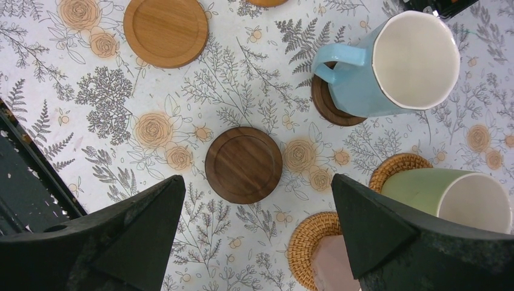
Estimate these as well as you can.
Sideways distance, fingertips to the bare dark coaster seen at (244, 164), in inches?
0.7 in to the left or so.

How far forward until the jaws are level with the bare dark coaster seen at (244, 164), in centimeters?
9.9 cm ahead.

